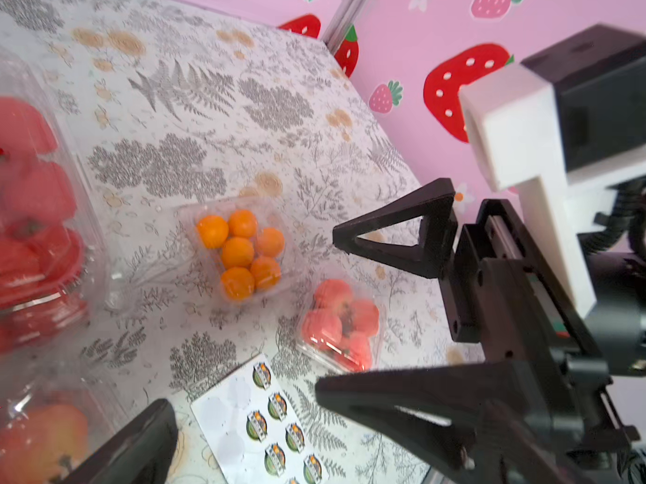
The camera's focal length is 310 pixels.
[request] Calculate the end-effector-frame translation, excluding approach, that aligns the gripper with the sticker sheet at <256, 435>. A rough figure will do.
[reply] Translate 6 cm to the left and 17 cm down.
[request] Would a 20 cm advance of the TCP along its approach vector fall short of the sticker sheet at <256, 435>?
[reply] nope
[request] What's the lateral misalignment of the strawberry box at <0, 261> relative to the jaws? A rough figure will do.
[reply] Looks like 19 cm to the left.
[request] Going 7 cm along the direction the fingers point: short of the strawberry box at <0, 261> still?
[reply] yep
